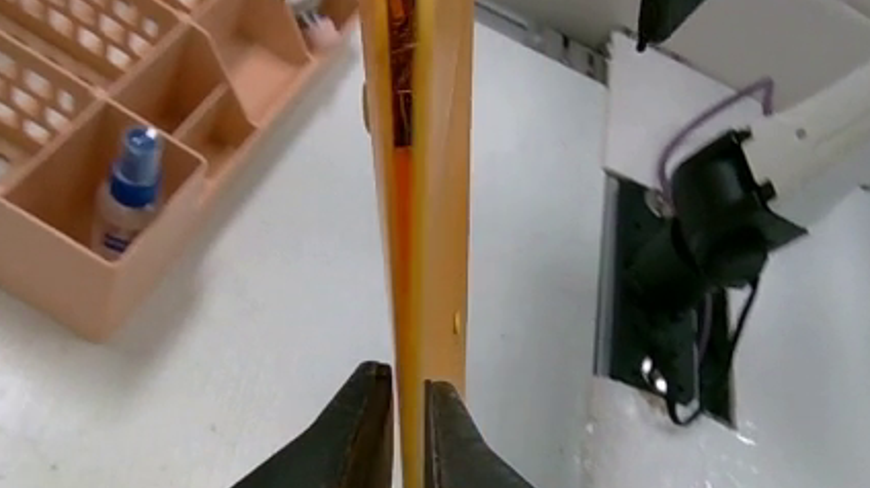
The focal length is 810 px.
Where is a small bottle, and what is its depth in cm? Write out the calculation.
Location: (130, 195)
Opposite edges: (100, 189), (159, 196)
Span in the image = √((159 − 100)² + (196 − 189)²) = 59 px
Physical span ≈ 2.7 cm
Depth = focal length × physical span / span in the image = 810 × 2.7 / 59 = 37.1 cm
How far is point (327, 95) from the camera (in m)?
0.601
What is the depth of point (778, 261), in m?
0.732
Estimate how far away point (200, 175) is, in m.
0.421
